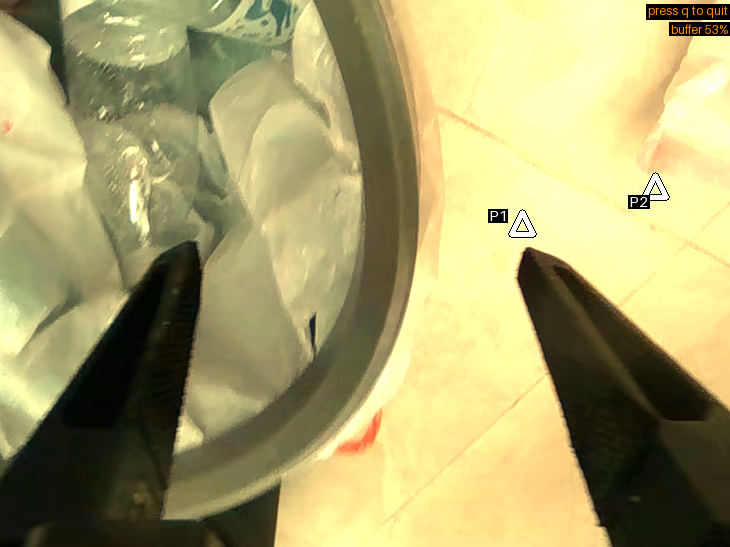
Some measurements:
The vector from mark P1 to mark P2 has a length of 10.1 cm.
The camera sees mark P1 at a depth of 45.6 cm.
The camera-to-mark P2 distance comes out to 43.1 cm.
